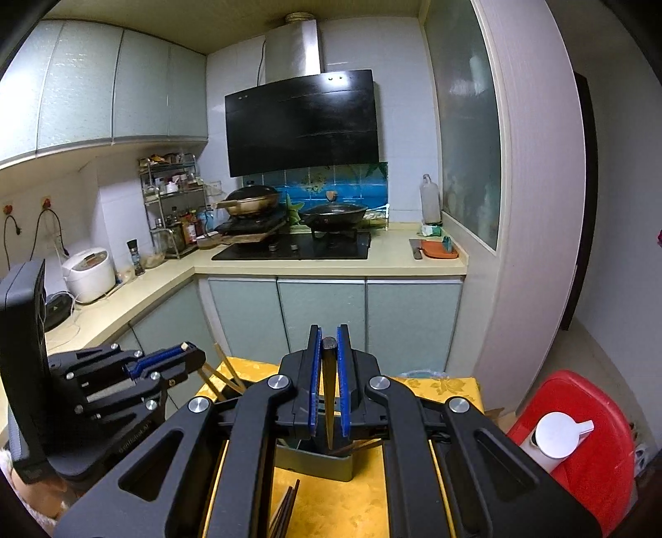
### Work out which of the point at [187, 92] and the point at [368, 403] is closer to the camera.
the point at [368, 403]

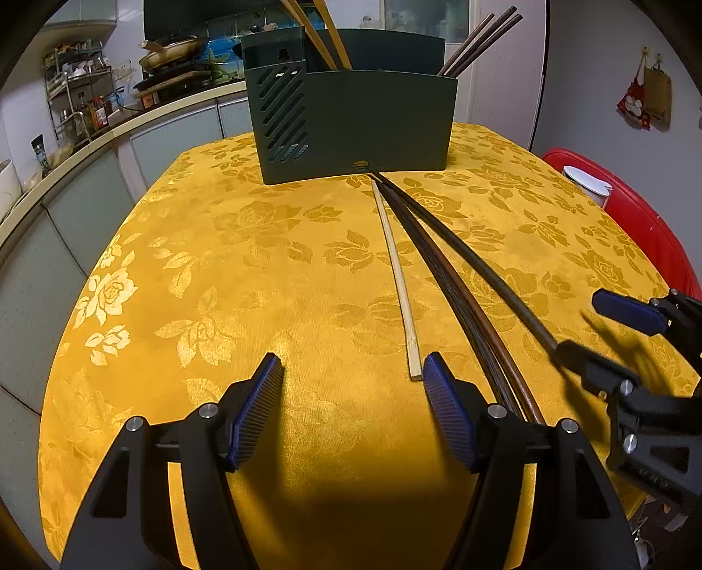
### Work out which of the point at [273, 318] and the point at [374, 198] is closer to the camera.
the point at [273, 318]

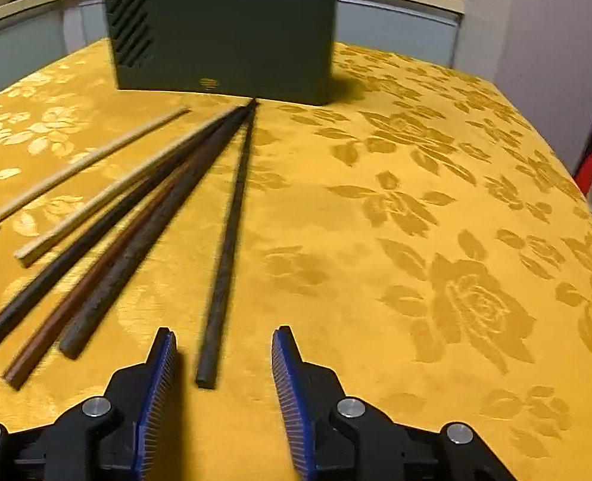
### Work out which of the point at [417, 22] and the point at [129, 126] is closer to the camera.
the point at [129, 126]

